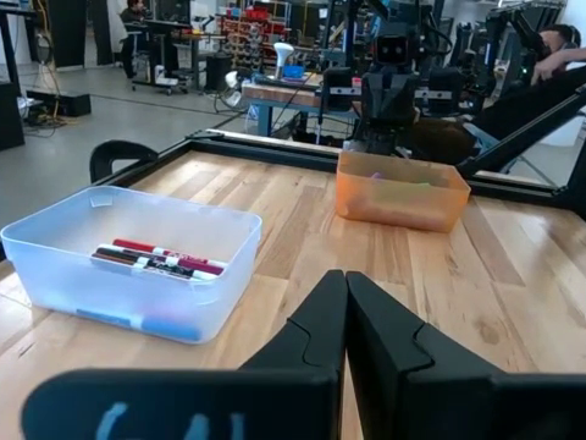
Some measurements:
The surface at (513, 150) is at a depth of twenty-seven inches.
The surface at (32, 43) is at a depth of one hundred seventy-six inches.
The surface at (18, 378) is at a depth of eleven inches.
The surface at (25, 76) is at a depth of one hundred seventy-five inches.
